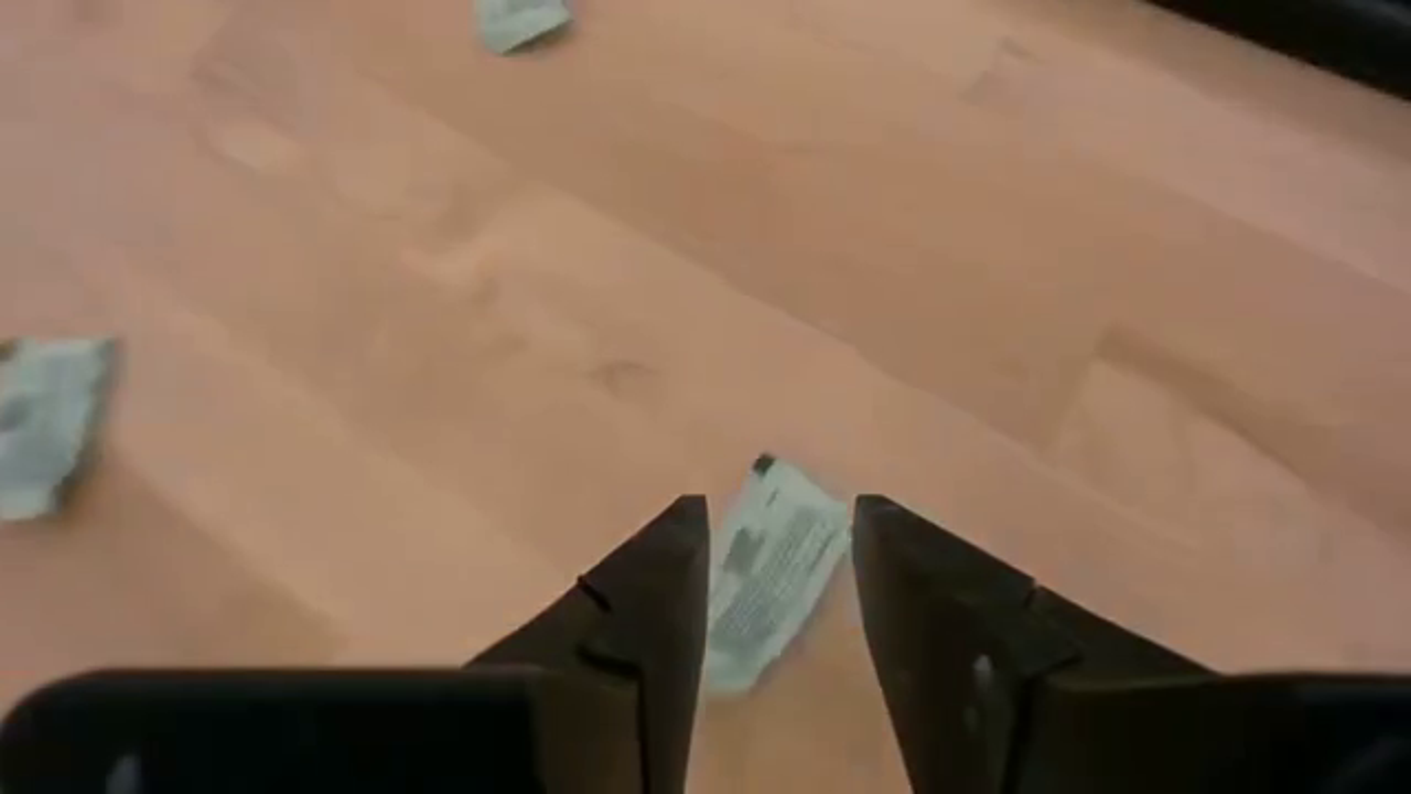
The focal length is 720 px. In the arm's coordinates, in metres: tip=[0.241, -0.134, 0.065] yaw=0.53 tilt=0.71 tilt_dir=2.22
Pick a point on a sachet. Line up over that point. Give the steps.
Sachet: at (777, 565)
Going straight down, the gripper lands at: (783, 580)
Gap right in the image ≈ -0.002 m
Gap up in the image ≈ 0.003 m
Image right, in the arm's axes = (cos(yaw), sin(yaw)) = (cos(0.53), sin(0.53)) = (0.863, 0.506)
Image up, in the arm's axes = (-sin(yaw), cos(yaw)) = (-0.506, 0.863)
Move = gap right × image right + gap up × image up = -0.002 × (0.863, 0.506) + 0.003 × (-0.506, 0.863) = (-0.003, 0.002) m
New position = tip + move = (0.241, -0.134) + (-0.003, 0.002) = (0.238, -0.132) m
Distance to move = √((-0.003)² + 0.002²) = 0.004 m
Lined up before moving (within 0.02 m)? 0.004 < 0.02, so yes
